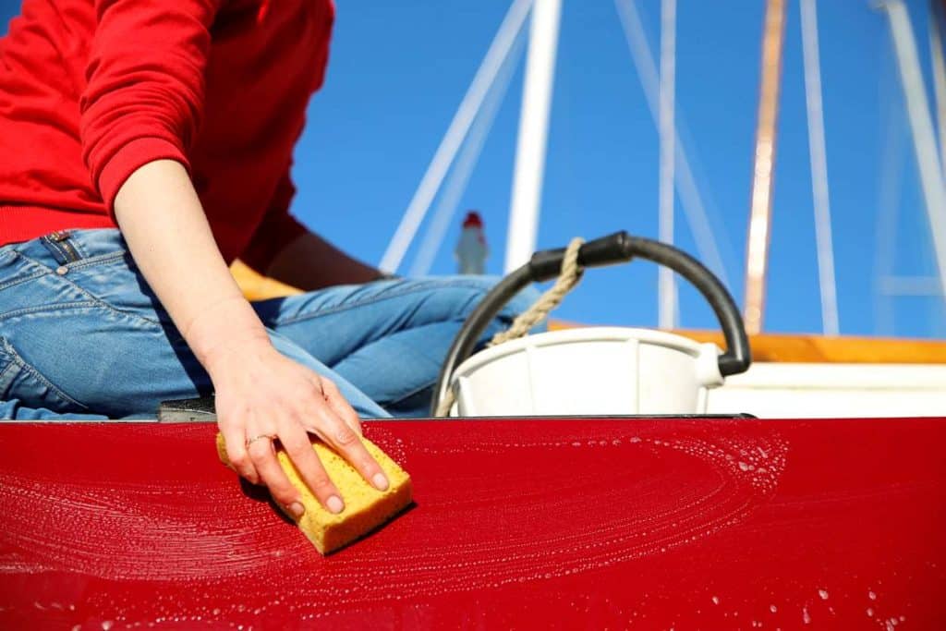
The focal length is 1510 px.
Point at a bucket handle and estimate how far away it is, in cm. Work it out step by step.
Pixel: (603, 257)
Opposite edges: (473, 310), (722, 287)
Apparent span = √((722 - 473)² + (310 - 287)²) = 250 px
True span ≈ 26.9 cm
Depth = focal length × true span / apparent span = 1510 × 26.9 / 250 = 162.5 cm
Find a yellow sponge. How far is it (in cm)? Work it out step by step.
Pixel: (351, 491)
Opposite edges: (221, 460), (404, 507)
Apparent span = √((404 - 221)² + (507 - 460)²) = 189 px
True span ≈ 14.7 cm
Depth = focal length × true span / apparent span = 1510 × 14.7 / 189 = 117.4 cm
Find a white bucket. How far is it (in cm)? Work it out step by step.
Pixel: (588, 375)
Opposite edges: (452, 382), (717, 369)
Apparent span = √((717 - 452)² + (382 - 369)²) = 265 px
True span ≈ 26.7 cm
Depth = focal length × true span / apparent span = 1510 × 26.7 / 265 = 152.1 cm
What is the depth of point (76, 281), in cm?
154.3
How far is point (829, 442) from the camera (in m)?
1.254
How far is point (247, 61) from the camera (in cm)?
175.4
